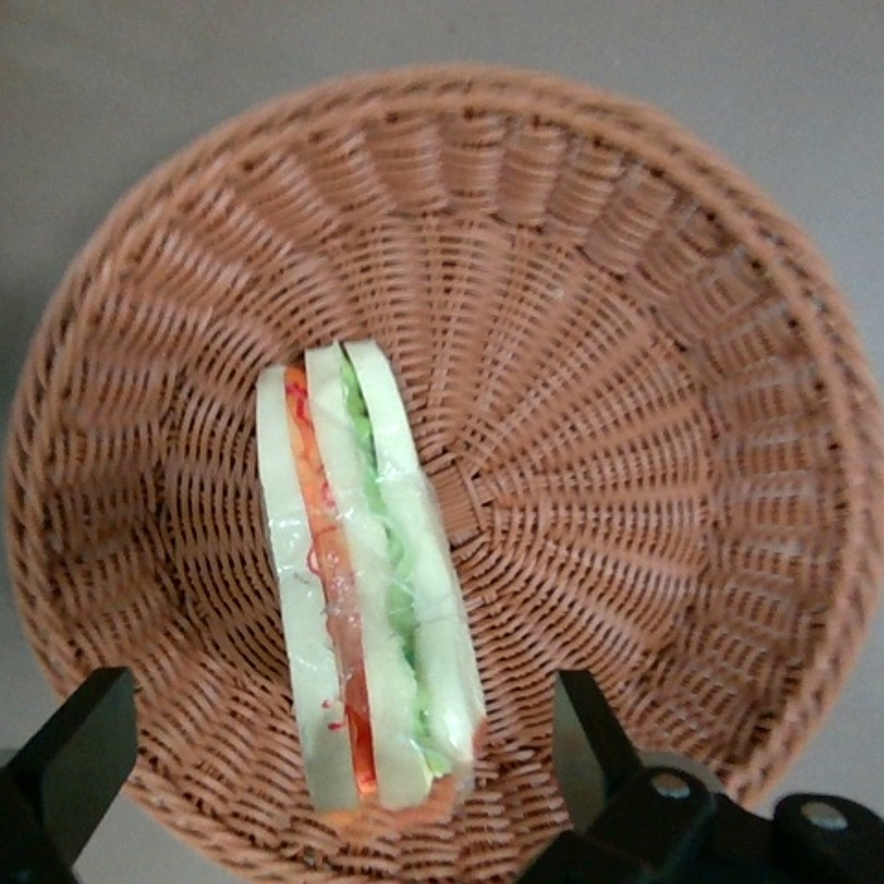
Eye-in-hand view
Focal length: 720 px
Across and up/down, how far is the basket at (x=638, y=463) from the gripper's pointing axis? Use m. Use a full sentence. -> To line the gripper up with the basket at (x=638, y=463) in its own frame, it should move 0.103 metres to the right and 0.029 metres up.
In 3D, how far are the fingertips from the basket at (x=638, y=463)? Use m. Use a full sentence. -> The gap between the jaw tips and the basket at (x=638, y=463) is about 0.157 metres.
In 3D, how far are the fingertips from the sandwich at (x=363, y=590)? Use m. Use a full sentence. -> The gap between the jaw tips and the sandwich at (x=363, y=590) is about 0.047 metres.
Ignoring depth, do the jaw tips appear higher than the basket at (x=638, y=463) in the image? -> No.
